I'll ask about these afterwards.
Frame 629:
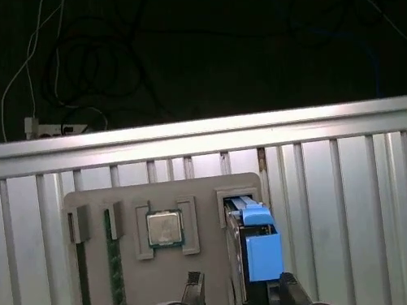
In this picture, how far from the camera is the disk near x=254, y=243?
Around 18.4 cm.

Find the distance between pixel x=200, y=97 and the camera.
Around 117.5 cm.

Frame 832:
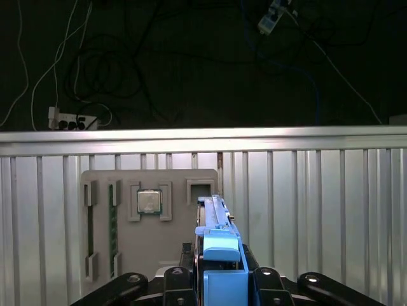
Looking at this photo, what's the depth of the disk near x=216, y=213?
Around 17.9 cm.

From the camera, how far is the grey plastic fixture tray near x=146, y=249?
Around 38.2 cm.

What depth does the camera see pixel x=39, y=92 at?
Around 119.4 cm.

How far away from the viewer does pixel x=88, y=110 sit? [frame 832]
Around 120.1 cm.

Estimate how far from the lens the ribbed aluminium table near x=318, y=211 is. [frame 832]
Around 40.5 cm.

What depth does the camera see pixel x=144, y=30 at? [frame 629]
Around 119.2 cm.

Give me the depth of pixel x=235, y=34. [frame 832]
Around 122.1 cm.

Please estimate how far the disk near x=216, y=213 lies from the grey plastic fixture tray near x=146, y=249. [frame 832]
Around 24.5 cm.

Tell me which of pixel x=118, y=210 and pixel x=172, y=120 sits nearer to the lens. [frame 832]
Pixel x=118, y=210.

